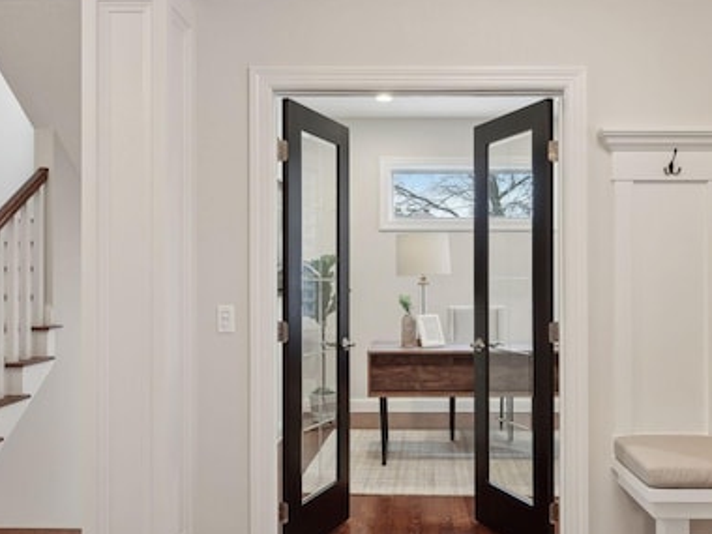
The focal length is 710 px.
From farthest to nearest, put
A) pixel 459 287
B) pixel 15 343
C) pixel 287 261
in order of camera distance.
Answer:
pixel 459 287 > pixel 15 343 > pixel 287 261

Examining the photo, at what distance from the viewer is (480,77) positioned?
115 inches

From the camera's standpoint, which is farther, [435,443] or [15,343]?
[435,443]

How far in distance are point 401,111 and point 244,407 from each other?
3932 mm

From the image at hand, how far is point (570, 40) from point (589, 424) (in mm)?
1601

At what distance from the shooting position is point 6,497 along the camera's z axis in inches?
184

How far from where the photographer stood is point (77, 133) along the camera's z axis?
4.43 m

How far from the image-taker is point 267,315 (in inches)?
117

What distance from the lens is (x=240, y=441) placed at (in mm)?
2967

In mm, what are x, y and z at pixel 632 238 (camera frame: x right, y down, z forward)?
(1144, -116, 2855)

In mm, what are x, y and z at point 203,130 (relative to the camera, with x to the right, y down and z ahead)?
(-627, -566, 3008)

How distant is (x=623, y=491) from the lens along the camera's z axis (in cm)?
284

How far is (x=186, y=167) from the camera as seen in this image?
290cm

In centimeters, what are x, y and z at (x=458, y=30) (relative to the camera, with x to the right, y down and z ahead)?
(43, -98, 295)

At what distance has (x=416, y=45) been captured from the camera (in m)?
2.96

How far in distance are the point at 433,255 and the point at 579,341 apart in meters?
2.22

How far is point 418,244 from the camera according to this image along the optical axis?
505 centimetres

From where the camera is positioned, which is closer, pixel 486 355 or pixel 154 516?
pixel 154 516

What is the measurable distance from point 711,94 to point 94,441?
2.78 m

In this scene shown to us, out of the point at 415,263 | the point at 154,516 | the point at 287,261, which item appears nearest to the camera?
the point at 154,516

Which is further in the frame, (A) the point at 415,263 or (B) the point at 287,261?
(A) the point at 415,263

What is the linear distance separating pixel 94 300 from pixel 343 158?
1.55 meters

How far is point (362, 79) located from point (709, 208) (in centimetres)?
153
